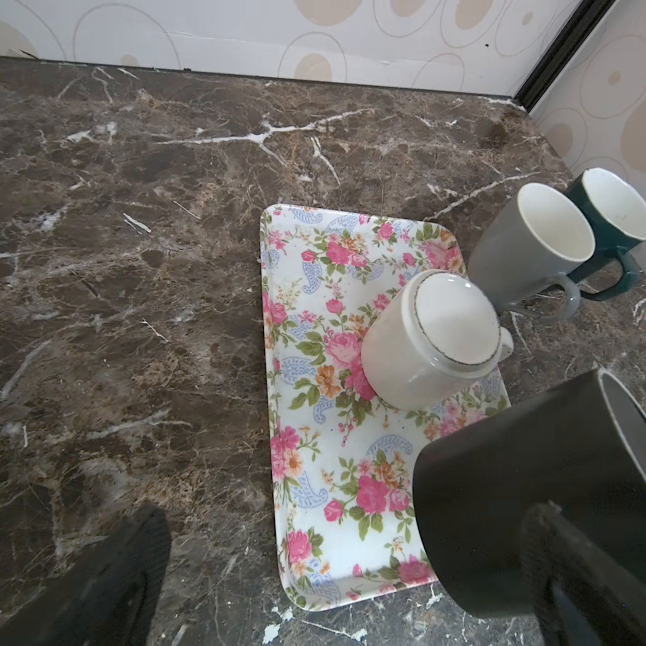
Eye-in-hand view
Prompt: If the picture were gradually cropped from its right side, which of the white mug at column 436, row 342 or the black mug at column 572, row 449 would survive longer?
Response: The white mug

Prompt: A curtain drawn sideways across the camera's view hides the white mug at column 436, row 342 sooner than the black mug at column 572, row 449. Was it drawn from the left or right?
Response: Left

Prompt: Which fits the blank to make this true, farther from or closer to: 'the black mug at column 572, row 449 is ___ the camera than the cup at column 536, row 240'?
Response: Closer to

